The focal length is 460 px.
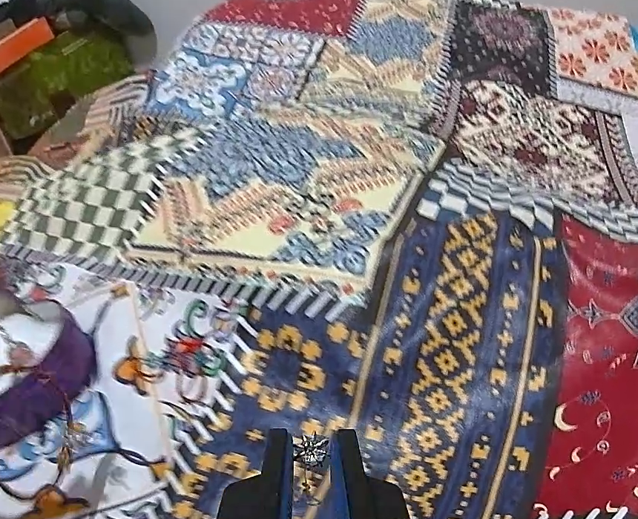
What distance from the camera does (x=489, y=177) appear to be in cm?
36.1

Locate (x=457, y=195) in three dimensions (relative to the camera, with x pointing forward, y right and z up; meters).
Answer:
(0.267, 0.083, 0.040)

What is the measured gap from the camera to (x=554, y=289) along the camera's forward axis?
0.195 metres

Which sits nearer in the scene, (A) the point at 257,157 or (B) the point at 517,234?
(B) the point at 517,234

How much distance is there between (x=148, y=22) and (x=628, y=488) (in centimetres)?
187.6

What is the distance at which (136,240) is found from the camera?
0.954 ft

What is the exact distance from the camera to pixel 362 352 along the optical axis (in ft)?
0.671

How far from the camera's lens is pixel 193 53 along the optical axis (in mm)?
589

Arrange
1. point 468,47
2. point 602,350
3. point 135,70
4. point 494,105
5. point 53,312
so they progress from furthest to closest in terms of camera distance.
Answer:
point 135,70 → point 468,47 → point 494,105 → point 53,312 → point 602,350

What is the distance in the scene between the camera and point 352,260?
8.68 inches

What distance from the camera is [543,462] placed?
0.146 meters

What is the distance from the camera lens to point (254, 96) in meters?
0.572

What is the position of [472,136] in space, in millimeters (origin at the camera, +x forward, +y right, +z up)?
(450, 158, 131)

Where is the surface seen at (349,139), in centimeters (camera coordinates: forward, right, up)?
(33.4, 2.3, 8.9)

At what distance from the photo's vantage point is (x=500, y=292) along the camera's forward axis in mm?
200

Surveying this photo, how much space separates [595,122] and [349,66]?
0.309m

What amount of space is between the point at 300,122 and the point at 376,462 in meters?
0.291

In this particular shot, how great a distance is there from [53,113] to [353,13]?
4.081 ft

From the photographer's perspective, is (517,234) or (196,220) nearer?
(517,234)

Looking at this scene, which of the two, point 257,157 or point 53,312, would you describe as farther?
point 257,157

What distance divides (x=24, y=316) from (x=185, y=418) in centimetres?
13.8

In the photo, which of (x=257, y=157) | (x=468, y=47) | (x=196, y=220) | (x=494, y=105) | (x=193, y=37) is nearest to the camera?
(x=196, y=220)

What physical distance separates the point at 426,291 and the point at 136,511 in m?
0.167
